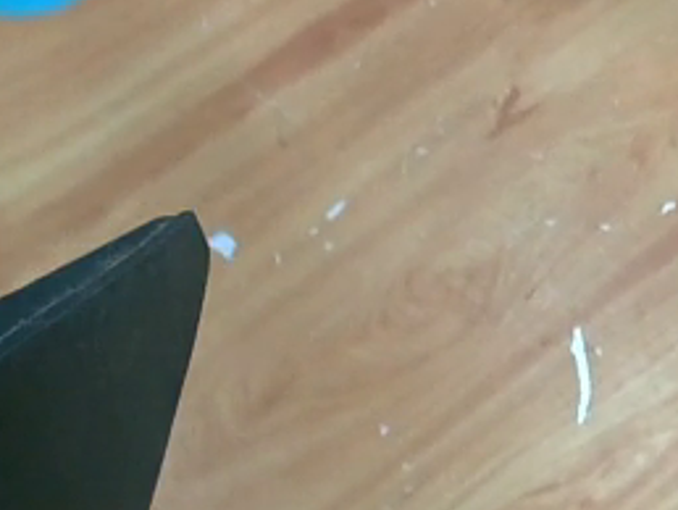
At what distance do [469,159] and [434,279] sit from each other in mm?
46

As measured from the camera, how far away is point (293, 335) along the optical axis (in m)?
0.37

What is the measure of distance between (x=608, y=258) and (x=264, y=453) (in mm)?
140

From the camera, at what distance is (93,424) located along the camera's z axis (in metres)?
0.12

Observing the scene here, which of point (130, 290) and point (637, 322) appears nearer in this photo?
point (130, 290)

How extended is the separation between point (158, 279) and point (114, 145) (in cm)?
24.6

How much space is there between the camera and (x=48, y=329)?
10.9 cm

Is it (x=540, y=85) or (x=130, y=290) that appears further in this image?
(x=540, y=85)

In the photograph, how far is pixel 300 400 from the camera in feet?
1.20

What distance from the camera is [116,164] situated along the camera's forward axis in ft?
1.23

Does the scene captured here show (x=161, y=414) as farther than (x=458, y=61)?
No

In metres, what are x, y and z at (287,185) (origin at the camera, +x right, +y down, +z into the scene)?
(-0.017, -0.025, 0.375)

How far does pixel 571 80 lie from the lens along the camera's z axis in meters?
0.38

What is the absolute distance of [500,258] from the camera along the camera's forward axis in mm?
375

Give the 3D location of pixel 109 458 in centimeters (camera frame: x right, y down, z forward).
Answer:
(-2.6, 2.3, 12.7)

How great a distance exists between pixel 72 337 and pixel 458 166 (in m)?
0.28

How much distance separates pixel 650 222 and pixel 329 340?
12.7 cm

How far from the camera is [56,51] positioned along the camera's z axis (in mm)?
378

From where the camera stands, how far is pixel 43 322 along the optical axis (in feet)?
0.36

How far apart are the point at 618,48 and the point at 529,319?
111 mm

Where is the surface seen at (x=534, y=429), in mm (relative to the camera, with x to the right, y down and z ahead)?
(70, 62, 368)
